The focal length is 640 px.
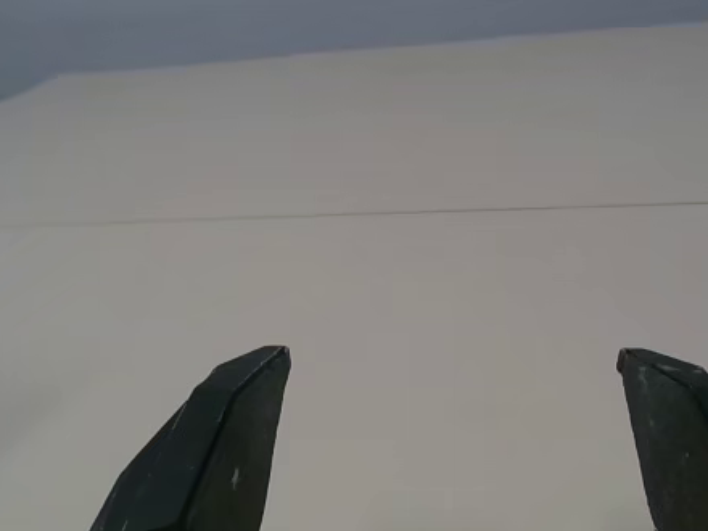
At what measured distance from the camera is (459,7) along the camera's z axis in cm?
99.7

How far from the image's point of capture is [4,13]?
4.268 ft

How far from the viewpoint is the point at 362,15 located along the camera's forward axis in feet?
3.460

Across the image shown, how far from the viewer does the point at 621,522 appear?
187 millimetres

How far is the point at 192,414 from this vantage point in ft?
0.314
